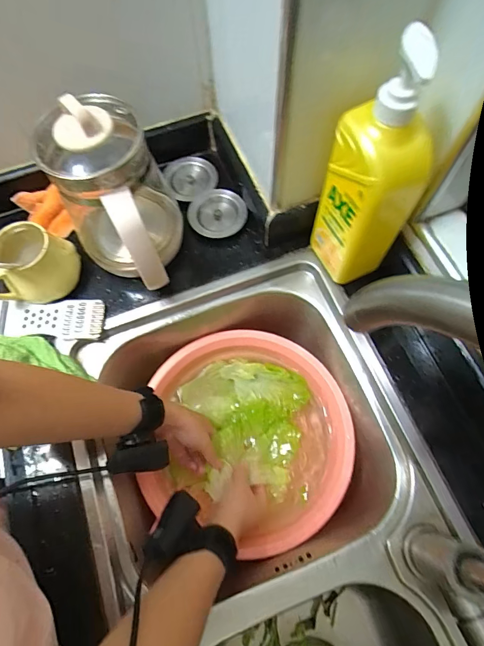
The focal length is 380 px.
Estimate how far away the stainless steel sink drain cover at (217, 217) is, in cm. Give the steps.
Opposite edges: (186, 214), (248, 214)
Real size ~ 9.1 cm
Size in the image = 248 - 186 = 62 px
Distance = focal length * real size / size in the image = 380 * 9.1 / 62 = 55.8 cm
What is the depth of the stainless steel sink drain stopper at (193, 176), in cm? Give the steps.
Opposite edges: (169, 190), (213, 165)
Real size ~ 7.9 cm
Size in the image = sqrt((213 - 169)**2 + (190 - 165)**2) = 51 px
Distance = focal length * real size / size in the image = 380 * 7.9 / 51 = 58.9 cm
